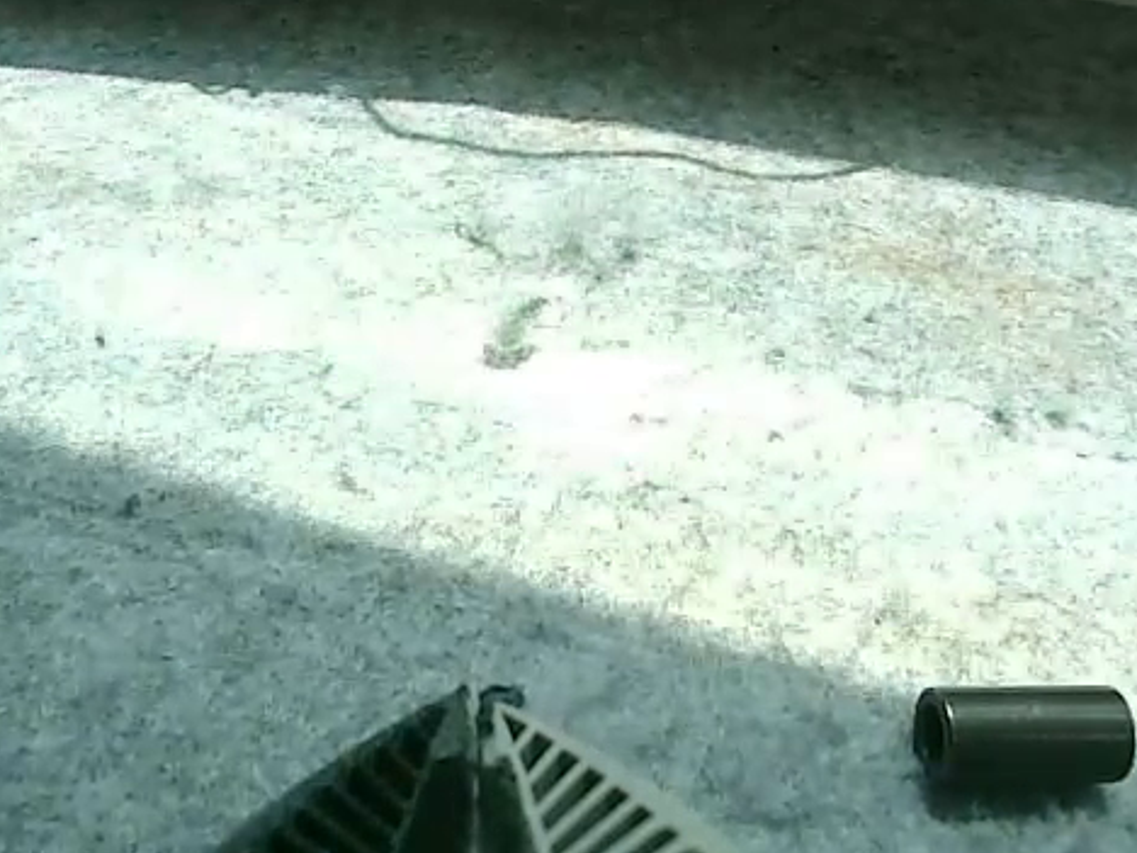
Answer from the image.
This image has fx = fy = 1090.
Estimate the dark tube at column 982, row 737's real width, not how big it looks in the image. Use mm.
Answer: 18 mm
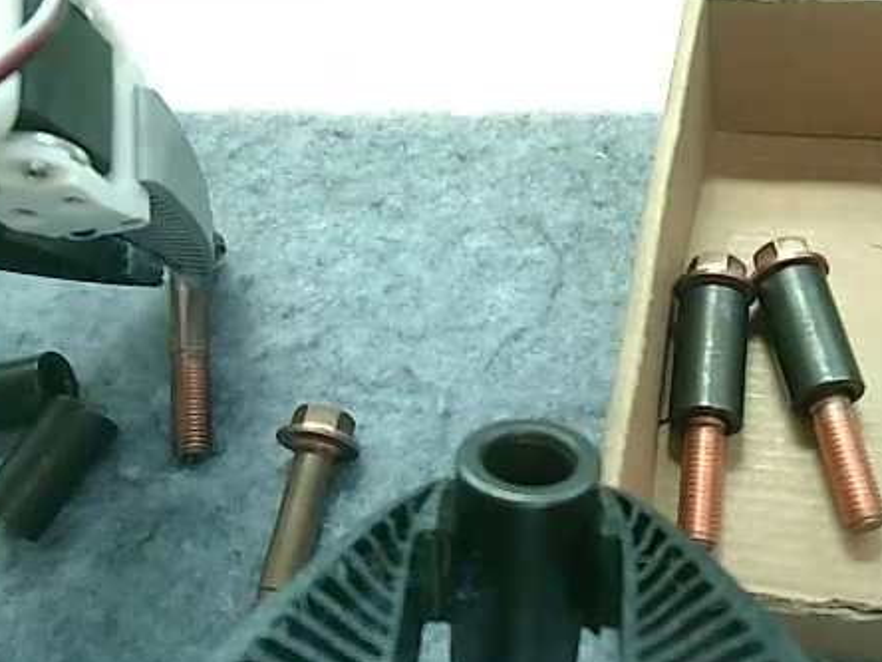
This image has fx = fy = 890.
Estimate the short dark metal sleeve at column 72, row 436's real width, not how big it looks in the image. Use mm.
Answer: 18 mm
